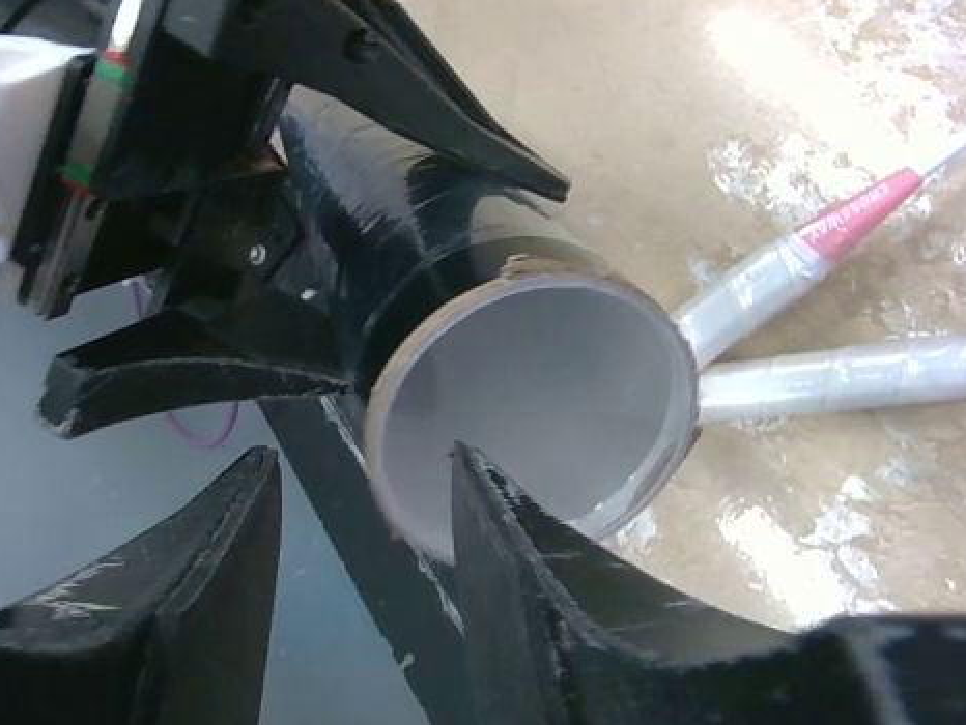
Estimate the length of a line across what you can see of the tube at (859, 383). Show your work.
Physical size ≈ 2.5 cm
Edges: (856, 347), (862, 409)
Size in the image = sqrt((862 - 856)^2 + (409 - 347)^2) = 62 px
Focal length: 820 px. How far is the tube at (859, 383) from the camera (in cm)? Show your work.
Depth = focal length * physical size / size in the image = 820 * 2.5 / 62 = 33.1 cm
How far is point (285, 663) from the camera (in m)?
0.504
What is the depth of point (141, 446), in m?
0.613
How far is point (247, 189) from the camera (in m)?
0.240
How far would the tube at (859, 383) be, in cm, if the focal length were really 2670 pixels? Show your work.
Depth = focal length * physical size / size in the image = 2670 * 2.5 / 62 = 107.7 cm
